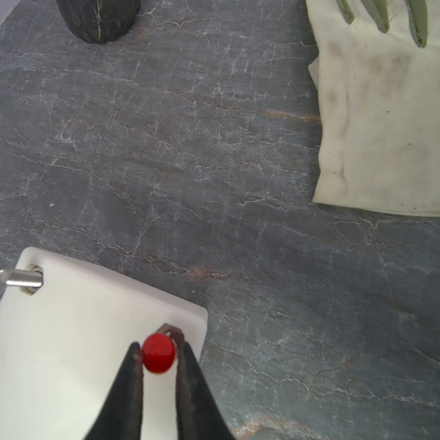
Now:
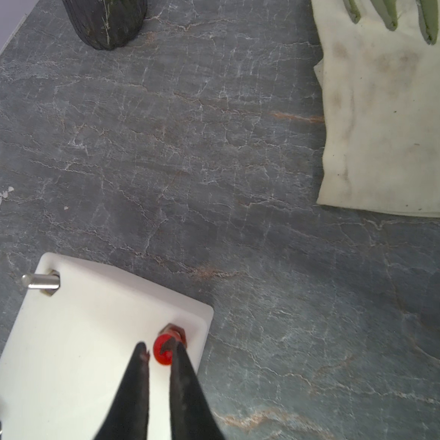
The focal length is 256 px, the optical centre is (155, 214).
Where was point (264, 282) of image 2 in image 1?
[260, 283]
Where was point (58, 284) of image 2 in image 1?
[41, 282]
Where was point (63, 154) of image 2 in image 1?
[49, 148]
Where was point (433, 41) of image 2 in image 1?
[423, 44]
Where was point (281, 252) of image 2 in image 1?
[277, 251]
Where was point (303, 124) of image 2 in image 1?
[298, 122]
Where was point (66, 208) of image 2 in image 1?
[52, 205]
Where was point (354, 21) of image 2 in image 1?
[348, 21]
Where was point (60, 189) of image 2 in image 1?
[45, 185]
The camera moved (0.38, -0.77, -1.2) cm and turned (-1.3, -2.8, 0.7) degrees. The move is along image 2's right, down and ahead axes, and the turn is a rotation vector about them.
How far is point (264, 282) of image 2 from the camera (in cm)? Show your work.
Same point in image 1: (260, 283)
Lens distortion: small, but non-square pixels can throw off triangulation
Depth ≈ 22.6 cm
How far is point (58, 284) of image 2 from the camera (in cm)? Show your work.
Same point in image 1: (41, 282)
Lens distortion: small
With the camera's turn undone = (41, 282) rotated by (1.3, 2.8, -0.7) degrees = (57, 276)
Shift in y = 276 - 284 = -8 px, too small to triangulate
Depth ≈ 15.2 cm
